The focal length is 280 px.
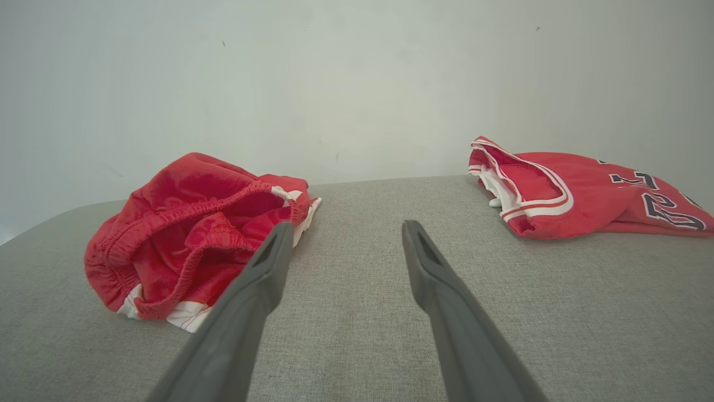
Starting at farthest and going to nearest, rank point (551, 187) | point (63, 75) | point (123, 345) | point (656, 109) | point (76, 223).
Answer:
point (63, 75), point (656, 109), point (76, 223), point (551, 187), point (123, 345)

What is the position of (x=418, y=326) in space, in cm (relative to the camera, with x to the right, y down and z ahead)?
(4.4, 7.7, 20.3)

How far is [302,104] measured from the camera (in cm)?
56.4

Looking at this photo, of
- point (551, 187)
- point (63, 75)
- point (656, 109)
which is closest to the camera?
point (551, 187)

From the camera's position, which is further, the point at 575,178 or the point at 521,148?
the point at 521,148

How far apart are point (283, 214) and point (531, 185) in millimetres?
274

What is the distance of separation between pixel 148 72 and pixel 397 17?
524 millimetres

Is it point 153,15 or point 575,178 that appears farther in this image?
point 153,15

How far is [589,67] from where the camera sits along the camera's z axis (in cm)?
48.4

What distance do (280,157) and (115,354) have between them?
48.6 centimetres

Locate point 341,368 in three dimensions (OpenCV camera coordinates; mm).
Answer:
(-12, 99, 183)

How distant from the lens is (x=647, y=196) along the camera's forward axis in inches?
10.56

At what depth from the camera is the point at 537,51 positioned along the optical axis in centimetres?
48.1

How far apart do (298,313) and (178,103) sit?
1.980 ft

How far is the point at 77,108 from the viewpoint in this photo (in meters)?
0.610

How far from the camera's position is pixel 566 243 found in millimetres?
264

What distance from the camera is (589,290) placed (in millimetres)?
215

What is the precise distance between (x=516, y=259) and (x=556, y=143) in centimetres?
44.2

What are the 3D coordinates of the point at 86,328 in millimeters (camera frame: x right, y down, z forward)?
(-243, 95, 231)

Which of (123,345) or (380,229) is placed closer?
(123,345)

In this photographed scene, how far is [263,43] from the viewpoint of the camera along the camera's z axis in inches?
20.40

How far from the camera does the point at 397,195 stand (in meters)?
0.387

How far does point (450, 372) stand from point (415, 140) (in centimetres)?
56.3
